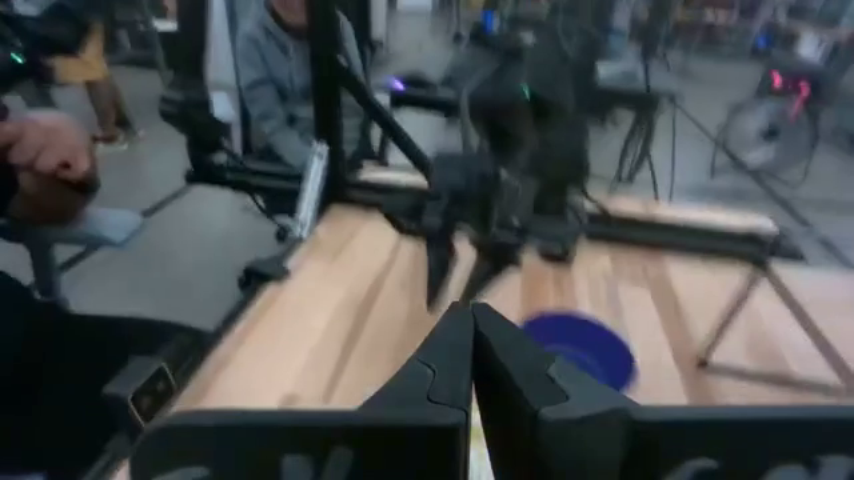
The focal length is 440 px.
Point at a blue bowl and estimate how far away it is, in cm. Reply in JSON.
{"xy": [570, 335], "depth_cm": 46.6}
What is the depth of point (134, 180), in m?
2.361
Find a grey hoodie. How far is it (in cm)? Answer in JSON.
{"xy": [274, 67], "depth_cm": 128.6}
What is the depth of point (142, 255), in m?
1.814
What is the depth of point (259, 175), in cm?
74.7
